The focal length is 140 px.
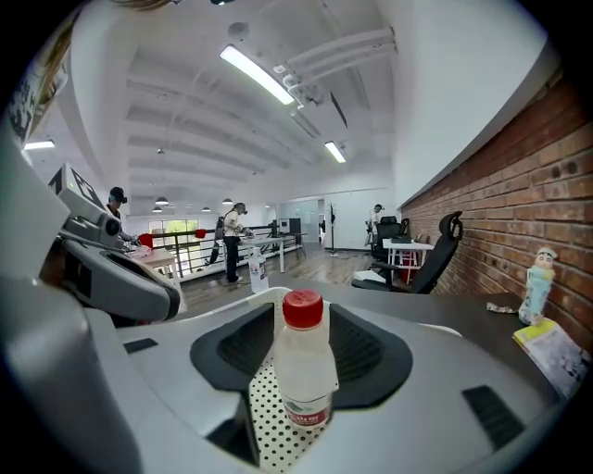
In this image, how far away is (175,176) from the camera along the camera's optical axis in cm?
406.0

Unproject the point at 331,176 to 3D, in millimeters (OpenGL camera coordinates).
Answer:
(1207, 2233, -4893)

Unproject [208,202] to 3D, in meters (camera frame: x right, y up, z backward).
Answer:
(-3.928, 1.477, -5.353)

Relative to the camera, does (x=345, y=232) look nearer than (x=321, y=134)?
No

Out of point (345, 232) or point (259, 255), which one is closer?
point (259, 255)

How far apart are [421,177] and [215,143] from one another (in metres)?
4.880

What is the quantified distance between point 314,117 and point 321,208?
3800 millimetres

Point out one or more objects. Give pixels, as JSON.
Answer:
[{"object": "bottle", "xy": [303, 366]}]

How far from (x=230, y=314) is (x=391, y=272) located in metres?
1.396

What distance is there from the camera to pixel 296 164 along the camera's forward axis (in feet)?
18.220

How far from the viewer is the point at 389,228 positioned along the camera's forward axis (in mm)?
2676

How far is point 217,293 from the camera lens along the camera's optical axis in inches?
79.69

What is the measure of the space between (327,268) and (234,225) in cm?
219.4

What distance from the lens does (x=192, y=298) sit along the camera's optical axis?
1775 mm

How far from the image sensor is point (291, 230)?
4289 millimetres

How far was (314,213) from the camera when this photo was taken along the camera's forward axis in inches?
217.23

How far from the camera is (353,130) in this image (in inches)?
105.66

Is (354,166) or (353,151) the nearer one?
(353,151)
